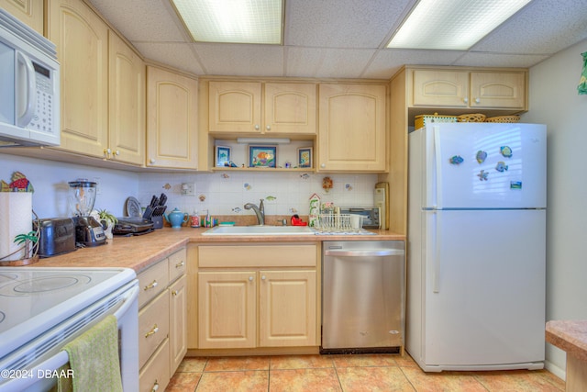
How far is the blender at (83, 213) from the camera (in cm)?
150.0
